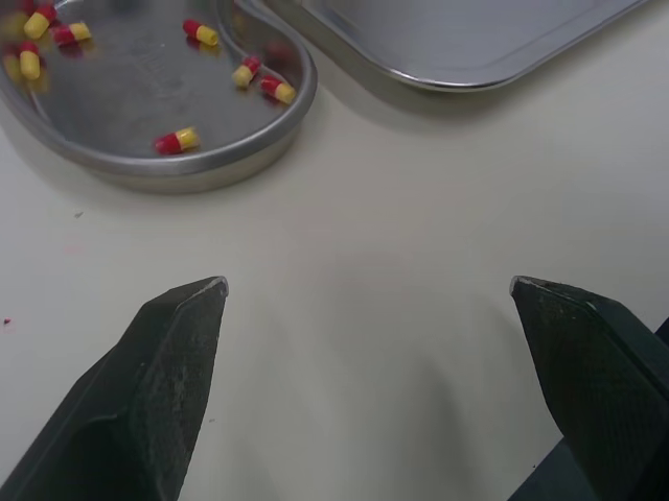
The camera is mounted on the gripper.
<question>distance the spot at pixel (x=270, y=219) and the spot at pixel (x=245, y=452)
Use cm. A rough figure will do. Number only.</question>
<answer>8</answer>
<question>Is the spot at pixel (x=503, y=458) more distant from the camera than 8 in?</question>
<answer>no</answer>
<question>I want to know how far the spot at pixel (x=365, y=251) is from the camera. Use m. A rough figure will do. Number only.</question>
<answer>0.15</answer>
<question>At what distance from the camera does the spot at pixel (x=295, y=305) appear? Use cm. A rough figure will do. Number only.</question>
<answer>14</answer>
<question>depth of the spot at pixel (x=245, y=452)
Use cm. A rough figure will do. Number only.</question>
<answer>12</answer>
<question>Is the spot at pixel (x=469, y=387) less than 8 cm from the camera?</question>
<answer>no</answer>
